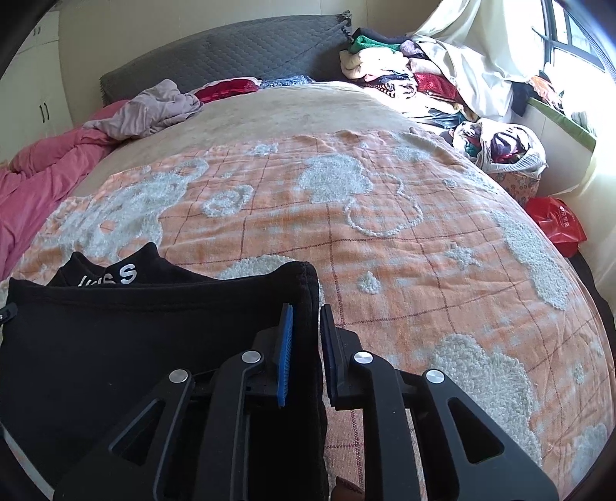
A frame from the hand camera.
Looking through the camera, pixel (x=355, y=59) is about 1092 millimeters away.
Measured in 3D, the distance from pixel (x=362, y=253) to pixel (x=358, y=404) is 138 millimeters.
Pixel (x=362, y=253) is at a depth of 189 millimeters.
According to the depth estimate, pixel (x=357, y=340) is 89 millimeters from the camera.
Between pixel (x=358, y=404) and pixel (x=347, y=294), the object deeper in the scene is pixel (x=347, y=294).
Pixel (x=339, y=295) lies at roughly 163 millimeters from the camera.
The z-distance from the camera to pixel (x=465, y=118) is 1040 millimeters.
